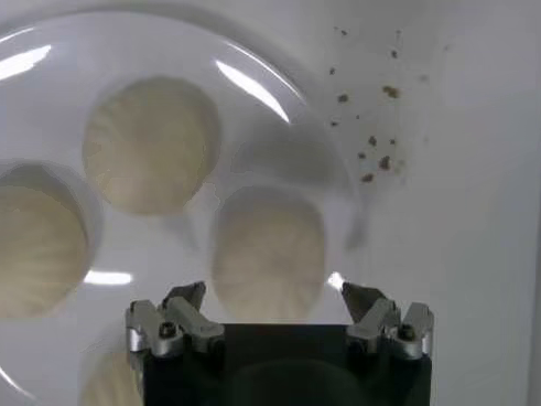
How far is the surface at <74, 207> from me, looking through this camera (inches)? ~9.3 in
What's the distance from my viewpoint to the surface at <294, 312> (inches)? ~10.7 in
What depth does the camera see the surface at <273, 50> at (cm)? ~25.9 cm
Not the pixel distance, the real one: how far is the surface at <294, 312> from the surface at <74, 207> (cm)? ~17.3 cm
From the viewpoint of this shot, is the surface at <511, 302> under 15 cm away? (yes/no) No
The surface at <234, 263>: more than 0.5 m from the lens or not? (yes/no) No
